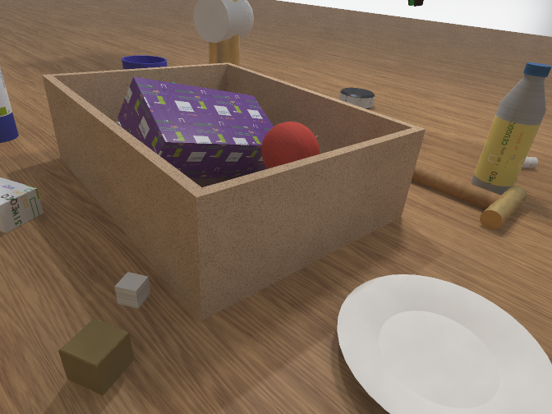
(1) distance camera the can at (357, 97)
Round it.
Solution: 92 centimetres
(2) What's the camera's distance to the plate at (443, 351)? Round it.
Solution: 31 centimetres
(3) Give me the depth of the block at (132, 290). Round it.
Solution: 33 centimetres
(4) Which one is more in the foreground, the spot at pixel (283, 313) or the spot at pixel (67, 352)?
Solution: the spot at pixel (67, 352)
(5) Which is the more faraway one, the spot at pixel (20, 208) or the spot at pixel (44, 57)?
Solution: the spot at pixel (44, 57)
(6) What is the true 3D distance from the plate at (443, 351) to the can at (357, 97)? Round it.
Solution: 72 centimetres
